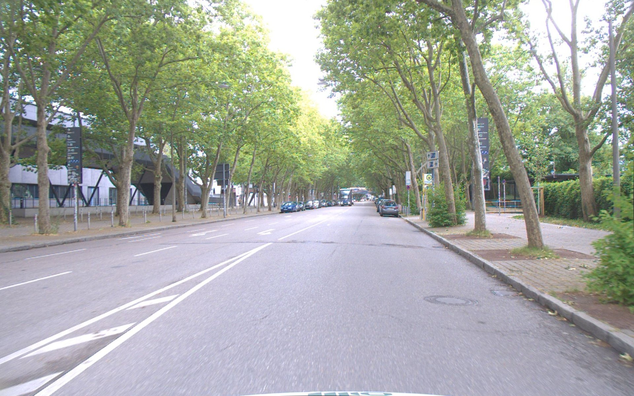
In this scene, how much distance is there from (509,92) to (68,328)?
52.2 meters

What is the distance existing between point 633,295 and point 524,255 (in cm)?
627

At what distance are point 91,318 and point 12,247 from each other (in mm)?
14637

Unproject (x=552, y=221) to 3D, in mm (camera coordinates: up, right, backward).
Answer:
(-1433, 13038, -30192)

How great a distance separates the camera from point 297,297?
26.9 ft

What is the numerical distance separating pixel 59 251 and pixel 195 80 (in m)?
19.0

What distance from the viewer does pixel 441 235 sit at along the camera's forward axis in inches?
874

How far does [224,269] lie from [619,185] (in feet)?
24.2

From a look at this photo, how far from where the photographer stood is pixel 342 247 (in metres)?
16.2

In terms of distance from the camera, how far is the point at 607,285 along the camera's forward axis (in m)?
7.42

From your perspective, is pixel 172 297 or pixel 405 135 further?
pixel 405 135

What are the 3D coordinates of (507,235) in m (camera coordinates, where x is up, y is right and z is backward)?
(-1.53, 7.22, -20.79)

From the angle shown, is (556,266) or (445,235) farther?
(445,235)

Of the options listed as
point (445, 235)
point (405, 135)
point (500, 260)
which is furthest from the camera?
point (405, 135)

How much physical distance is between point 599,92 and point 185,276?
24713 millimetres

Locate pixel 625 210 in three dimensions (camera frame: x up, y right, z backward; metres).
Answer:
(-0.20, 4.23, -7.45)

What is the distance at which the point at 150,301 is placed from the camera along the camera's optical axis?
7.74 meters

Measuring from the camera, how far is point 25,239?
869 inches

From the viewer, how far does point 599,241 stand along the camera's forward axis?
24.1 feet

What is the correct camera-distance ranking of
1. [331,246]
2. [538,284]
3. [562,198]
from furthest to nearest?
[562,198]
[331,246]
[538,284]

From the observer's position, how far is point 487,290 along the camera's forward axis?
945cm

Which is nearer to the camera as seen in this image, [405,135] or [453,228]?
[453,228]

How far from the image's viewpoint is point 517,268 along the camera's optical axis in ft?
37.6
